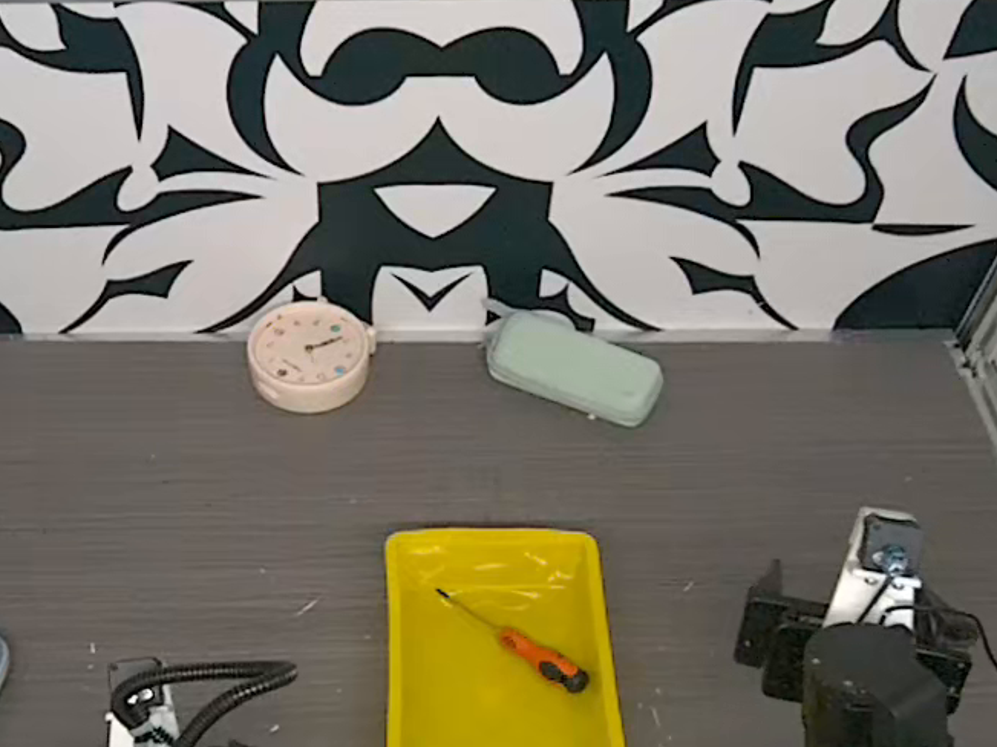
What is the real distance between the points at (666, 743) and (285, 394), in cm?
49.4
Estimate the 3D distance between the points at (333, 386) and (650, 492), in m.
0.329
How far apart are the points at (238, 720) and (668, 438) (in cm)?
67.6
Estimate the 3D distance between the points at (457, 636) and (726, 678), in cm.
23.0
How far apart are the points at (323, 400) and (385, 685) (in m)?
0.365
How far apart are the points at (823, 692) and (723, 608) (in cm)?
42.4
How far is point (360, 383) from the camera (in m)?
1.181
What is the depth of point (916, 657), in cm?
60.6
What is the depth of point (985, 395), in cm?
125.5
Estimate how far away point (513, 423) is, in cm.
117.9
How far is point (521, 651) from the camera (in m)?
0.984
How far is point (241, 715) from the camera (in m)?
0.619
